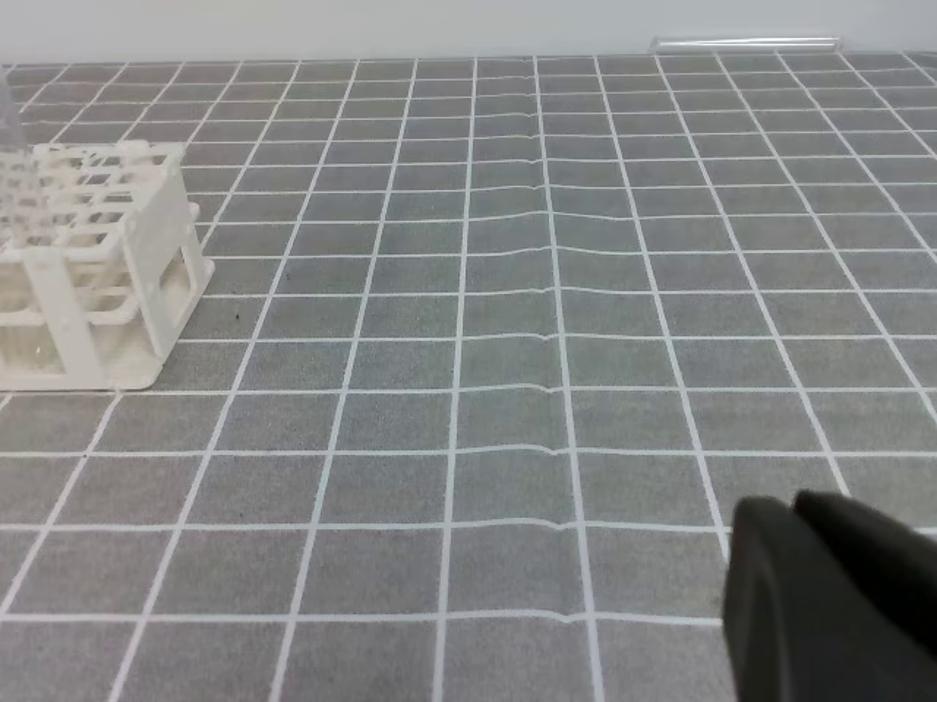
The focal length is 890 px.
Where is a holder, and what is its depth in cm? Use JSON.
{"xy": [101, 278], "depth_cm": 36.2}
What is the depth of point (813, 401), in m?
0.361
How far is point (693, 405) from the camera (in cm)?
36.2
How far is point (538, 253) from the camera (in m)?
0.466
